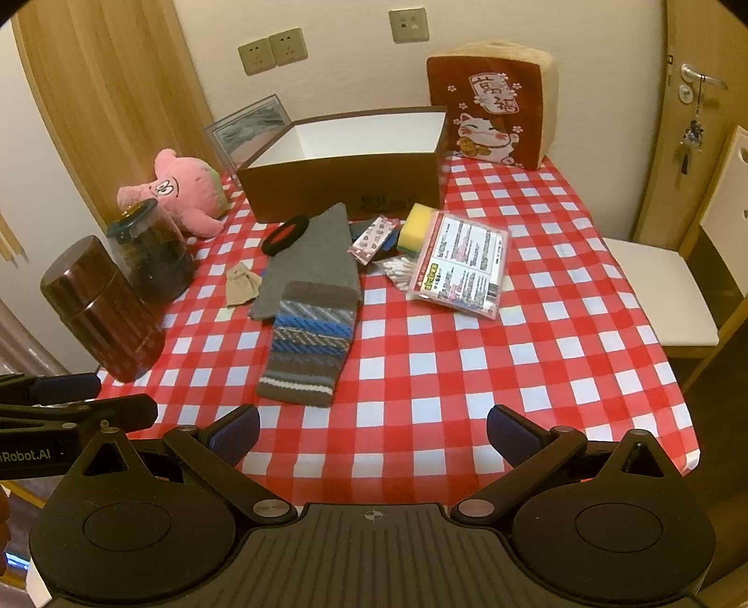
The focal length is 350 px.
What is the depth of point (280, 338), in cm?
39.7
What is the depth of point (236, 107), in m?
0.771
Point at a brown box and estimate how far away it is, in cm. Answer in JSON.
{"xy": [377, 161], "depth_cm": 47.1}
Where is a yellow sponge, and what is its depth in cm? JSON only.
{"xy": [411, 237], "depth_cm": 43.4}
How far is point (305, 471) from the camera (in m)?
0.306
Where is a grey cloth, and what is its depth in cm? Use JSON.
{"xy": [318, 258], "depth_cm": 46.5}
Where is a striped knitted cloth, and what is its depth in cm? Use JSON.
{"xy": [315, 319], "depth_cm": 39.4}
